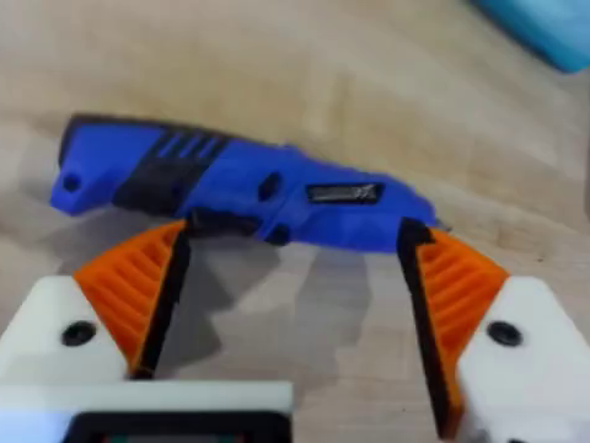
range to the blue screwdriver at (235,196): 8 inches.
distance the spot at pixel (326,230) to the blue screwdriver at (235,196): 2 inches.
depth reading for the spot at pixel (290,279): 10 inches.
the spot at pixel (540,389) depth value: 4 inches.
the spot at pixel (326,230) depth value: 9 inches.
